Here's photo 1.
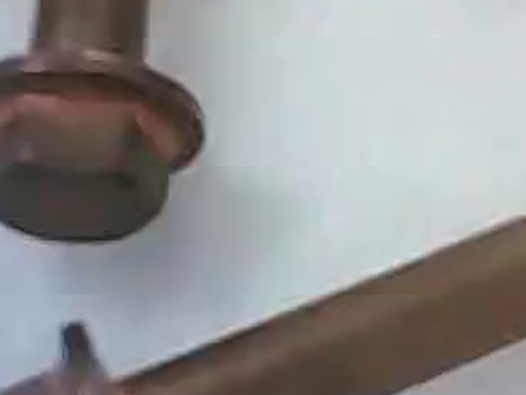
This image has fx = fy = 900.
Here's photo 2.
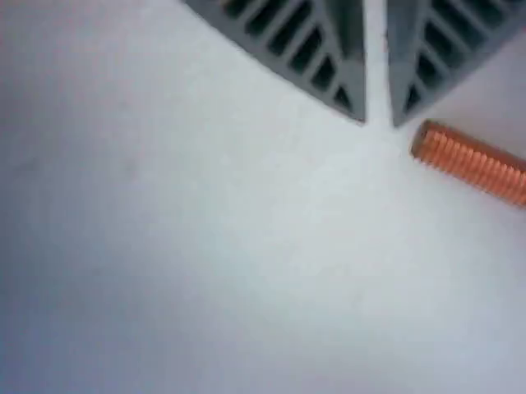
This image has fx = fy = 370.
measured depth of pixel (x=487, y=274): 6.9 inches.
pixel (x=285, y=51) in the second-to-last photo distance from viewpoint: 7.4 inches.
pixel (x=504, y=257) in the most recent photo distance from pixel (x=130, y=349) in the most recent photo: 7.1 inches.
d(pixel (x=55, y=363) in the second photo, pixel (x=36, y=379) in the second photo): 0.4 inches.
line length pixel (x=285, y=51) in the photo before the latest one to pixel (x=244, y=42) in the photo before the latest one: 0.3 inches.
